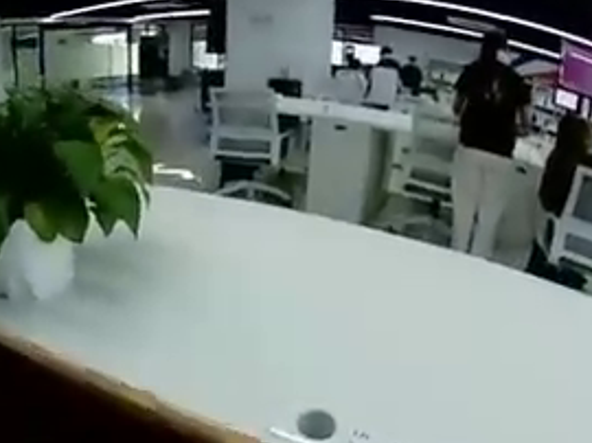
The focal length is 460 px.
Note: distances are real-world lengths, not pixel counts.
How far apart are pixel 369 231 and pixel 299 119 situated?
2.543 m

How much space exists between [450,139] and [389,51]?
365.5 cm

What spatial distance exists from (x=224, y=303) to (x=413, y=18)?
20.542 ft

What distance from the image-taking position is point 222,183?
3.414 meters

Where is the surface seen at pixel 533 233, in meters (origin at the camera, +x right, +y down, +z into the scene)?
(1.505, 0.003, 2.669)

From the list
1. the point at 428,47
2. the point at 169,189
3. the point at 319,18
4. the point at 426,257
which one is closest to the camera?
the point at 426,257

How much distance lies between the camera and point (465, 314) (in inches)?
26.58

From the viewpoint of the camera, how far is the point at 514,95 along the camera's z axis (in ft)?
7.924

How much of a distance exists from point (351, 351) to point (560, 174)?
7.127 feet

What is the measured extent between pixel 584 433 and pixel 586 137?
2.216m

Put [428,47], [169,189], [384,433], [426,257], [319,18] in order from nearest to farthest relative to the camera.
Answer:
[384,433], [426,257], [169,189], [319,18], [428,47]

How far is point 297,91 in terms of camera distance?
17.022ft

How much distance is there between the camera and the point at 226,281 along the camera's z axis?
684mm

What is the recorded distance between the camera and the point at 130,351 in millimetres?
493

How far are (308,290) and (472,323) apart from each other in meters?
0.256

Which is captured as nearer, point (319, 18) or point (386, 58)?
point (319, 18)

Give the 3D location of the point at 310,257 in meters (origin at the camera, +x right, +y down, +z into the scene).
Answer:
(0.025, 0.062, 0.802)

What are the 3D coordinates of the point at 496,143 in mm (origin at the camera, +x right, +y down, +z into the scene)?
(1182, -500, 2544)

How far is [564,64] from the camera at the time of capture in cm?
260.2

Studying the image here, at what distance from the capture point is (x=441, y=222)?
3.118 m

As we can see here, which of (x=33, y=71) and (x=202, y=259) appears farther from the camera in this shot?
(x=33, y=71)

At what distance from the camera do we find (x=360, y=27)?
6049 millimetres
